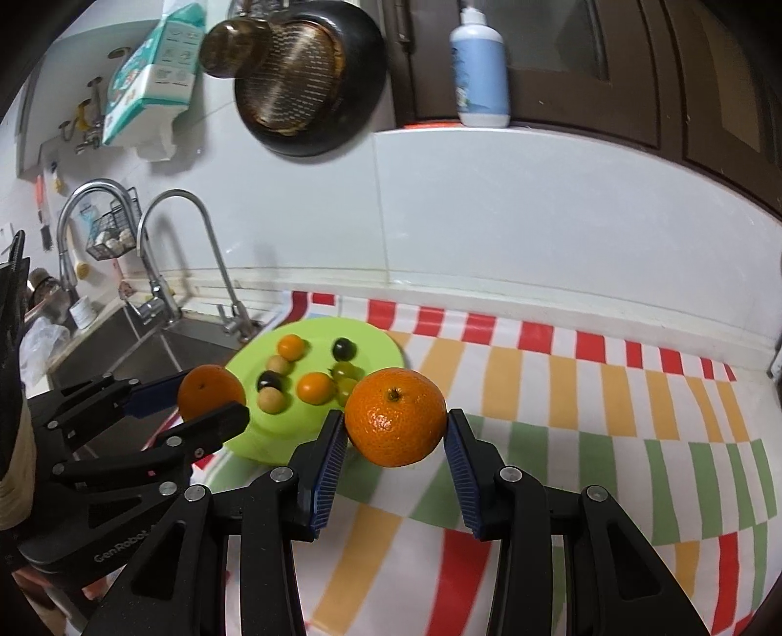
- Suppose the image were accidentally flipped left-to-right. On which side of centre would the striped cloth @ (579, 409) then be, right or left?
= left
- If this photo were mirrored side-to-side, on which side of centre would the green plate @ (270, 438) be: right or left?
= right
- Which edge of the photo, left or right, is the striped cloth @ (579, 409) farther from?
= left
